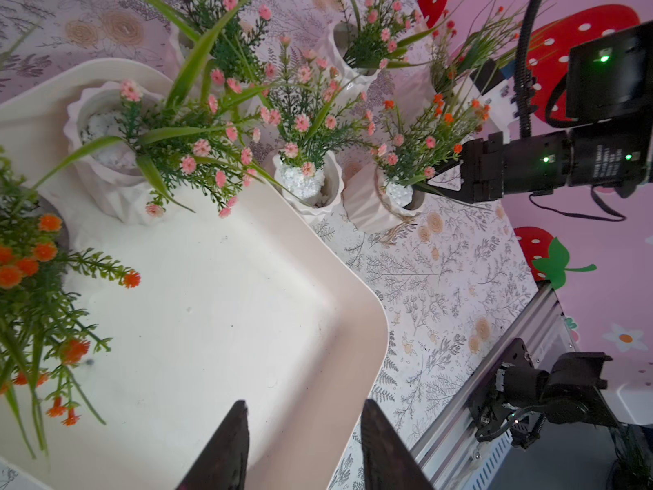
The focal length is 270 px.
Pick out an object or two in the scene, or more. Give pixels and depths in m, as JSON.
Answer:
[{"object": "storage box", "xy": [202, 297], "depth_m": 0.277}, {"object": "pink-flowered pot", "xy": [109, 178], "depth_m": 0.195}]

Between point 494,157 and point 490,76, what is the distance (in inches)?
3.73

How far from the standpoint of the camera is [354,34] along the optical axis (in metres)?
0.345

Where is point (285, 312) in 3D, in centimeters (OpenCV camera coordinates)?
(-5.0, 7.6, 32.0)

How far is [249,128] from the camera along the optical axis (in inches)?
8.20

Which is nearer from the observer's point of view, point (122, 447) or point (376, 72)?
point (122, 447)

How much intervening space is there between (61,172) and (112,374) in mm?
179

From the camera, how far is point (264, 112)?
0.196 meters

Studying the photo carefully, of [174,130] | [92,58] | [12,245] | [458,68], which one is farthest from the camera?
[458,68]

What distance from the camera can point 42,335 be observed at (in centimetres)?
12.8

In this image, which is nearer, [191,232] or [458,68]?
[191,232]

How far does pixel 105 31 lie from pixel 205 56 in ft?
0.776

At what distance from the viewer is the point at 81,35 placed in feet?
0.905

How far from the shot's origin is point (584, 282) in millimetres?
625

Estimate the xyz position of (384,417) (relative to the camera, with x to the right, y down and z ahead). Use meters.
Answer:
(0.017, 0.049, 0.083)

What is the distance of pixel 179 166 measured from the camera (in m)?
0.177

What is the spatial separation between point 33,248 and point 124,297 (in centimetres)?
13.5

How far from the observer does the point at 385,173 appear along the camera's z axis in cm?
34.0
